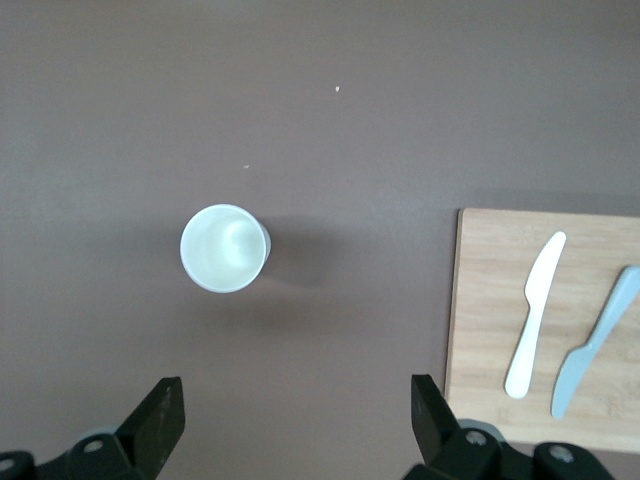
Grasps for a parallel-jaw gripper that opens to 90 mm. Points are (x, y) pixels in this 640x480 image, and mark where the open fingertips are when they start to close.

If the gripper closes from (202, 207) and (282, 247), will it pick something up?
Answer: Yes

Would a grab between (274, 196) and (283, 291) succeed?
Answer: No

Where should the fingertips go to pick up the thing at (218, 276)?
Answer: [[224, 200], [240, 293]]

